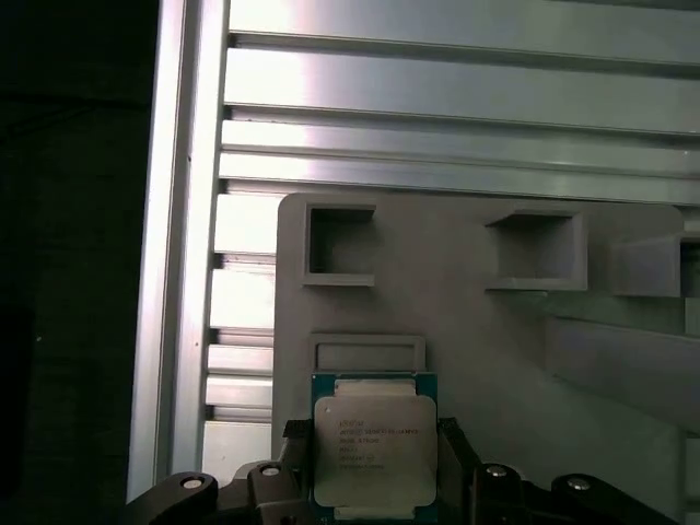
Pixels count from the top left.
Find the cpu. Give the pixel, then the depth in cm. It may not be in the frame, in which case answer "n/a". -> [373, 446], 14.8 cm
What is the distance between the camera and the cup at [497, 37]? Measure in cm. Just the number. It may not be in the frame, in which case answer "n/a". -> n/a
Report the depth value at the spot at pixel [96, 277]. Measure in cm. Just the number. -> 104.2
